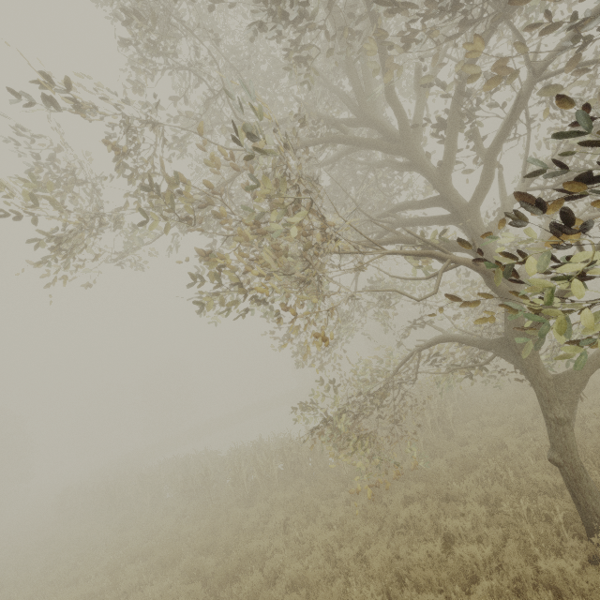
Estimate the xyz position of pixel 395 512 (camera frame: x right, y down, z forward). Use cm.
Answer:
(246, 550, 777)

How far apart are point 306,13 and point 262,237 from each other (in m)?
3.88

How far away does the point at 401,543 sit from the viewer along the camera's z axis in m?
6.46

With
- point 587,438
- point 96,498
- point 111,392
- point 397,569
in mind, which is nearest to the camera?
point 397,569

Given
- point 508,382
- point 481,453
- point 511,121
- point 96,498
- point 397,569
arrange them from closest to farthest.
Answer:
point 511,121 < point 397,569 < point 481,453 < point 508,382 < point 96,498

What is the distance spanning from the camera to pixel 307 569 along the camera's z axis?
6.68 meters

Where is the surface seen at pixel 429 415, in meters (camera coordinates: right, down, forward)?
(5.19, 4.63, 12.00)

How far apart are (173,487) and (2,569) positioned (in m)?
8.81

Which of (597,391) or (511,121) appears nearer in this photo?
(511,121)

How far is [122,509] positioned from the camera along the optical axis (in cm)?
1683

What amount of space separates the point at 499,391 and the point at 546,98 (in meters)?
11.1

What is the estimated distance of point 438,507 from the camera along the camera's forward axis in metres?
7.45

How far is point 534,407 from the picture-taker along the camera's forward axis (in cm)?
1084

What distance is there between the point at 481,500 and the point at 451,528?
4.82 ft

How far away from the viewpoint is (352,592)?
5398 mm

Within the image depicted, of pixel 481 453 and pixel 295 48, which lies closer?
pixel 295 48

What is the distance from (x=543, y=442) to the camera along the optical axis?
853 cm

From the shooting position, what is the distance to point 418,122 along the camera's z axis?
6.72 m

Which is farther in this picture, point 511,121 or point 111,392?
point 111,392
